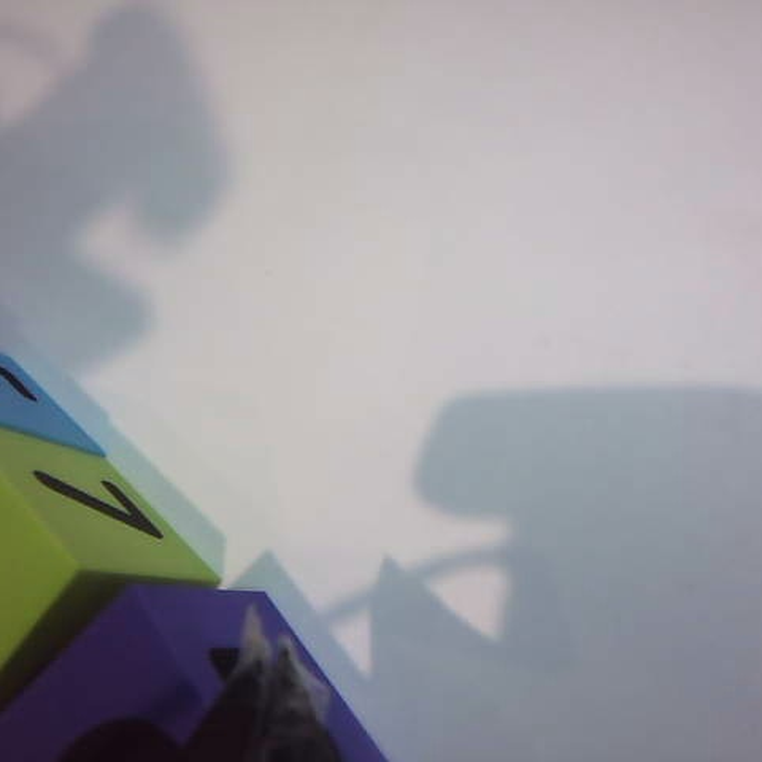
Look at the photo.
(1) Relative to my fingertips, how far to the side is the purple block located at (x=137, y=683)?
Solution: 23 millimeters to the left
